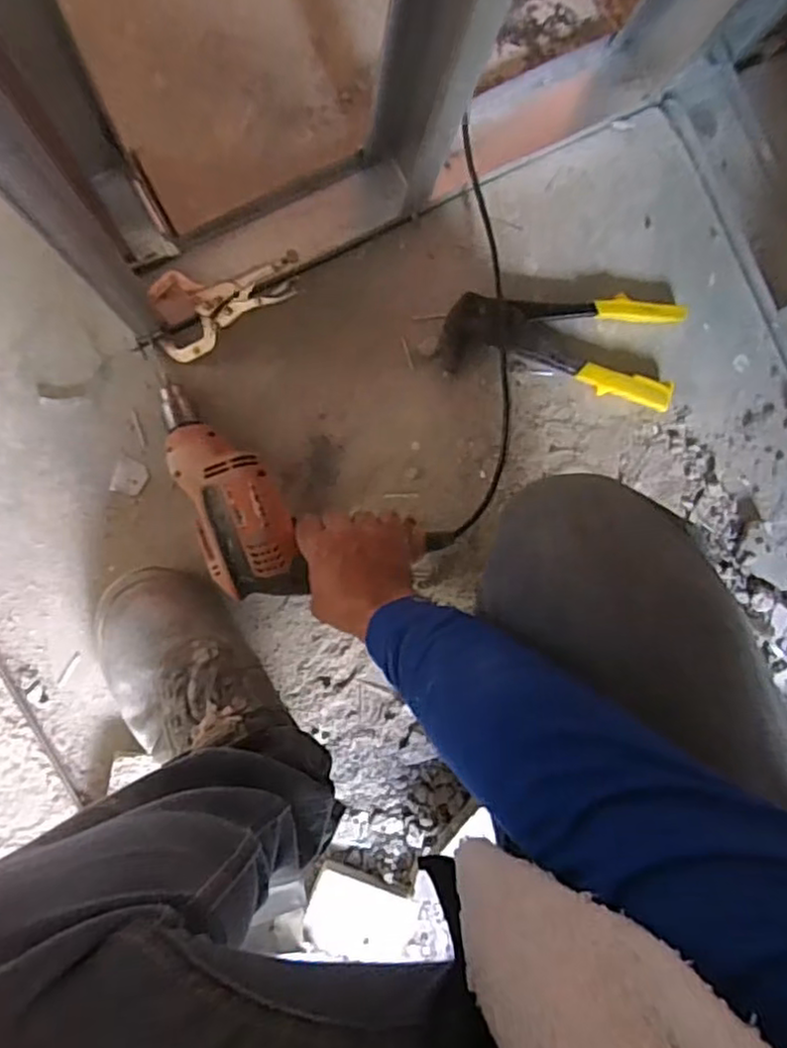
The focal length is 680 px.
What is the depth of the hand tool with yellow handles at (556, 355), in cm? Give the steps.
Edges: (435, 348), (672, 387)
True size across the line of sight ≈ 24.1 cm
Size in pixels = √((672 - 435)² + (387 - 348)²) = 240 px
Distance = focal length · true size / size in pixels = 680 · 24.1 / 240 = 68.3 cm
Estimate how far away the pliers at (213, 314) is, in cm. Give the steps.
Edges: (155, 309), (295, 286)
True size across the line of sight ≈ 12.9 cm
Size in pixels = √((295 - 155)² + (309 - 286)²) = 142 px
Distance = focal length · true size / size in pixels = 680 · 12.9 / 142 = 61.8 cm
